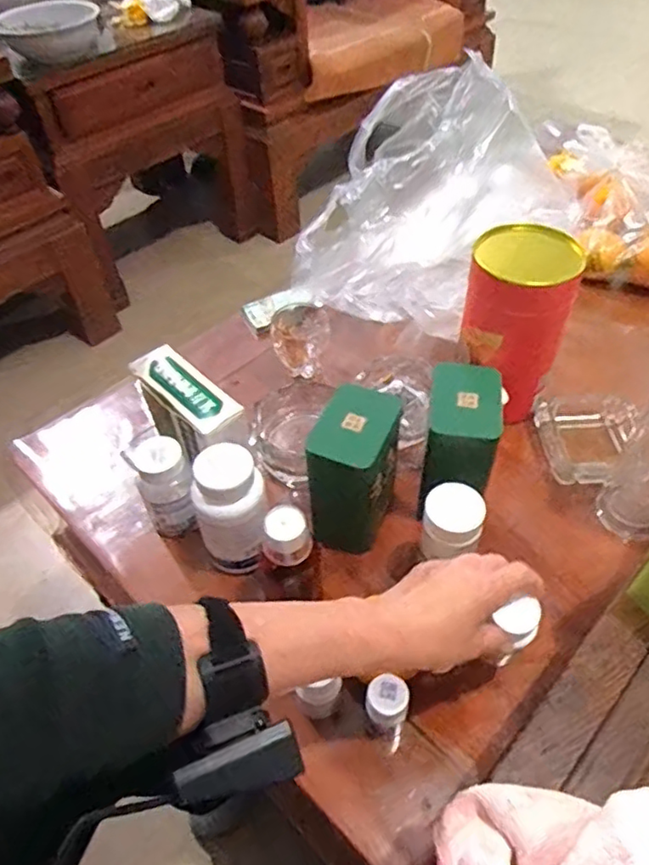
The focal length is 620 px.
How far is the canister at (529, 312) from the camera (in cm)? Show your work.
Edge pixels: (560, 230), (505, 424)
Physical size ≈ 21.6 cm
Size in pixels = √((560 - 505)² + (424 - 230)²) = 202 px
Depth = focal length · physical size / size in pixels = 620 · 21.6 / 202 = 66.3 cm
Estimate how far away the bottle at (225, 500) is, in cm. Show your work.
Edge pixels: (221, 442), (241, 573)
Physical size ≈ 12.0 cm
Size in pixels = √((241 - 221)² + (573 - 442)²) = 133 px
Depth = focal length · physical size / size in pixels = 620 · 12.0 / 133 = 55.9 cm
